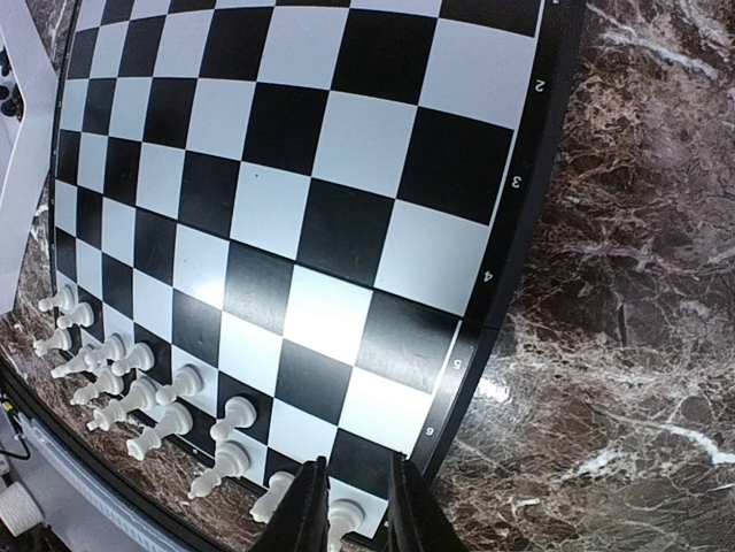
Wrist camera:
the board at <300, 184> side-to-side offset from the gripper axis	Left: 2 cm.
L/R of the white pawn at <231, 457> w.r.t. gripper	Left.
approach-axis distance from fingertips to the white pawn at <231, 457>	6 cm.
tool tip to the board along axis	8 cm.
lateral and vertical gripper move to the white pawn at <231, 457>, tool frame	Left: 6 cm; down: 7 cm.
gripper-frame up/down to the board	Up: 6 cm.
